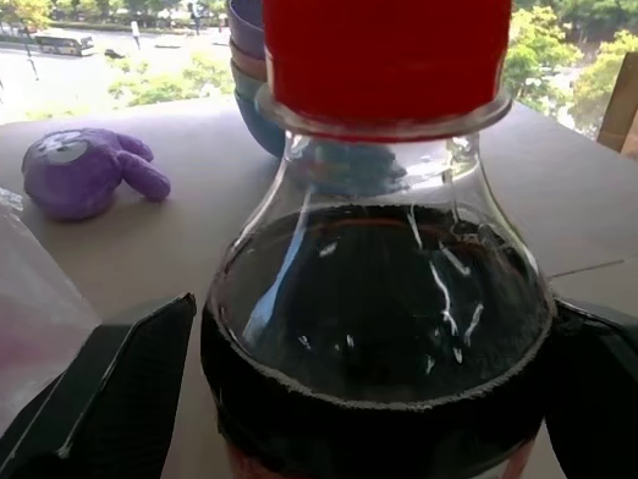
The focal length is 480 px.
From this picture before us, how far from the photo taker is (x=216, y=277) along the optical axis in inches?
3.44

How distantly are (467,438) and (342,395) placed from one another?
1.9 cm

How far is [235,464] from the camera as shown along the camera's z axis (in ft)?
0.284

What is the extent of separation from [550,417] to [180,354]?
2.62 inches

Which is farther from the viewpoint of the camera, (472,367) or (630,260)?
(630,260)

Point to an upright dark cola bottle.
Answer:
(372,320)

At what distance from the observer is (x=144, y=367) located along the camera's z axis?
7.3 cm

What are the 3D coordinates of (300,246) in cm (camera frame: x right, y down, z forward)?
(-0.3, 0.1, 7.8)

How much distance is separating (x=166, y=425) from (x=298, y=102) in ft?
0.185

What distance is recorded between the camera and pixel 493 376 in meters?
0.069

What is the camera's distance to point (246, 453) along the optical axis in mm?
77

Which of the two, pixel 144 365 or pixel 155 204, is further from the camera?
pixel 155 204

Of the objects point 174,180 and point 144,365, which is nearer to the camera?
point 144,365

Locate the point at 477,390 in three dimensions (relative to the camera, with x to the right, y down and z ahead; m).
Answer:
(0.023, 0.022, 0.068)

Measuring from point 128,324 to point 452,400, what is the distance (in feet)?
0.163

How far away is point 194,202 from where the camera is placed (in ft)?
1.282

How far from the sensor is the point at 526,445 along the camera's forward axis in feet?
0.256

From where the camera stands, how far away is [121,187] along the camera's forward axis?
413mm
